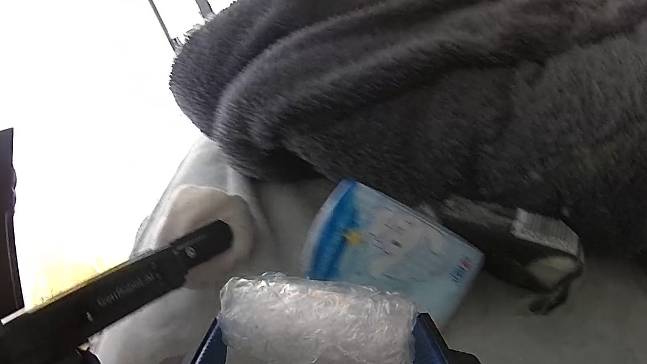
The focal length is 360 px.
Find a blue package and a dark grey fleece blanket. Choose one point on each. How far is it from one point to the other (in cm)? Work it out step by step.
Blue package: pixel (368, 240), depth ≈ 16.6 cm
Dark grey fleece blanket: pixel (612, 97), depth ≈ 11.0 cm
Gap across the image ≈ 12.2 cm
Depth gap = 16.6 − 11.0 = 5.6 cm
Straight-line distance = √(gap across the image² + depth gap²) = √(12.2² + 5.6²) = 13.4 cm
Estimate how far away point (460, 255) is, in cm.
15.6
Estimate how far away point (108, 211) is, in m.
1.335
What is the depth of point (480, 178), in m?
0.157
